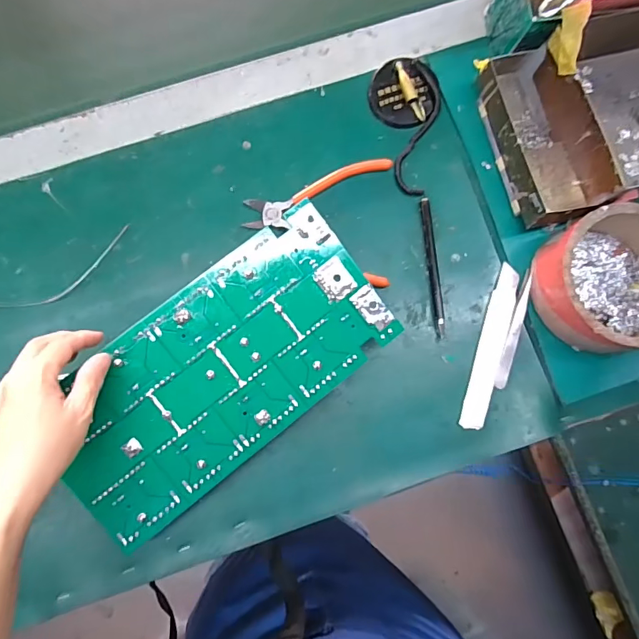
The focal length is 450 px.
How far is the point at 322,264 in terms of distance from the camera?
37.7cm

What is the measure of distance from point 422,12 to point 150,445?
504 millimetres

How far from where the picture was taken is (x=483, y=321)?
43.9 cm

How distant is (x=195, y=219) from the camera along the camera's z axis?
42.8 cm

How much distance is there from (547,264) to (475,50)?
0.790 feet

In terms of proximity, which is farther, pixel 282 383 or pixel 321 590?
pixel 321 590

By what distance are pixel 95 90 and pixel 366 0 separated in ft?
1.032

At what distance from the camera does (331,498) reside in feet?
1.309

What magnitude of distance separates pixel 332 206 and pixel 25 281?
0.989 feet

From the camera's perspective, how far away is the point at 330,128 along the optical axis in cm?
45.2

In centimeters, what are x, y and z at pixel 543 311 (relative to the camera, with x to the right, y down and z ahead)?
(20.2, -0.7, 43.1)

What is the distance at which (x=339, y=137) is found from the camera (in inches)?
17.78

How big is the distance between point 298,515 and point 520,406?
0.225m

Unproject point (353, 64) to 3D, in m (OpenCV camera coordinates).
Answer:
(0.032, -0.261, 0.467)

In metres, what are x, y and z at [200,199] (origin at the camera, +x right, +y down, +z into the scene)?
(-0.119, -0.117, 0.433)

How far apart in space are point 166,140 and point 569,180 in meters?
0.382

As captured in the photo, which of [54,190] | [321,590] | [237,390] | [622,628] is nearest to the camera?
[237,390]

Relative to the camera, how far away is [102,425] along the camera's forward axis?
1.098 ft

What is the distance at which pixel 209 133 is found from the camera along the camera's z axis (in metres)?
0.444

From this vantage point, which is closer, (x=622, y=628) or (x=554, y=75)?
(x=554, y=75)

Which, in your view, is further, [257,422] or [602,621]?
[602,621]

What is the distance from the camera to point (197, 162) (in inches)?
17.22

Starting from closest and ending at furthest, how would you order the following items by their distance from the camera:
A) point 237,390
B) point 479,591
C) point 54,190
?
1. point 237,390
2. point 54,190
3. point 479,591
